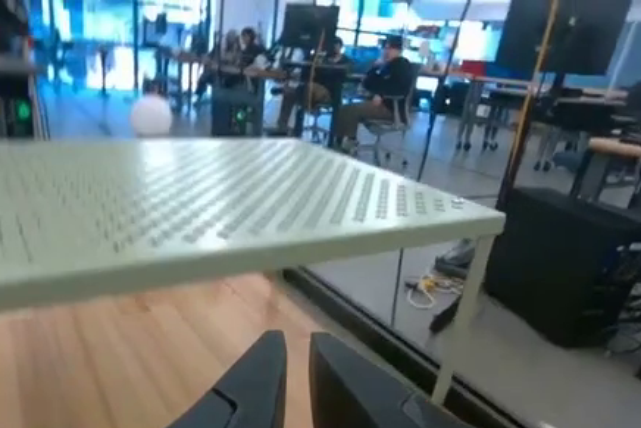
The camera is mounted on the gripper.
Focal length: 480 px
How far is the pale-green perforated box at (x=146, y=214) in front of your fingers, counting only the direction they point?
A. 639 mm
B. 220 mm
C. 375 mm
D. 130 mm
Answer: D. 130 mm
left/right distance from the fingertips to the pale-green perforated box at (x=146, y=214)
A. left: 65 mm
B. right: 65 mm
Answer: A. left: 65 mm
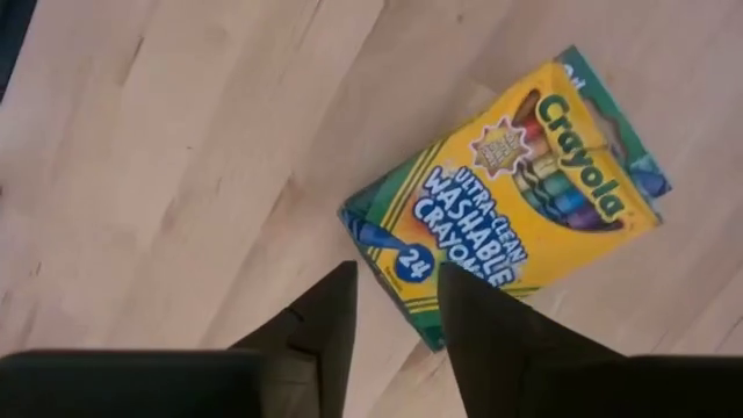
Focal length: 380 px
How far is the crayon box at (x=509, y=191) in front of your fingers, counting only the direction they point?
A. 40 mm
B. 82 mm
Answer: A. 40 mm
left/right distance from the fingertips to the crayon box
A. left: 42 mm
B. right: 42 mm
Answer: B. right: 42 mm
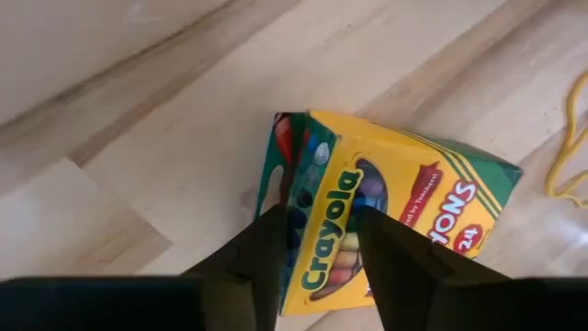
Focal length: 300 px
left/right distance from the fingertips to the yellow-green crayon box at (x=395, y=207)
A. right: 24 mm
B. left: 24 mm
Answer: A. right: 24 mm
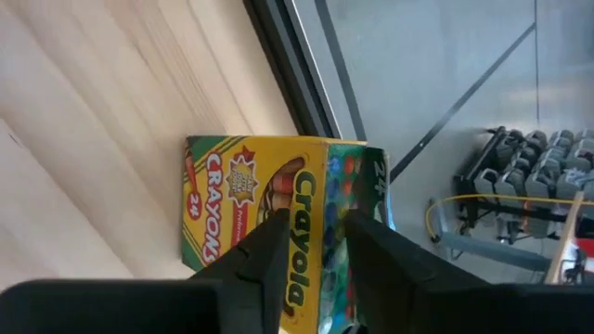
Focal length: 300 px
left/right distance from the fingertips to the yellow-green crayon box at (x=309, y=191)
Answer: Left: 5 mm
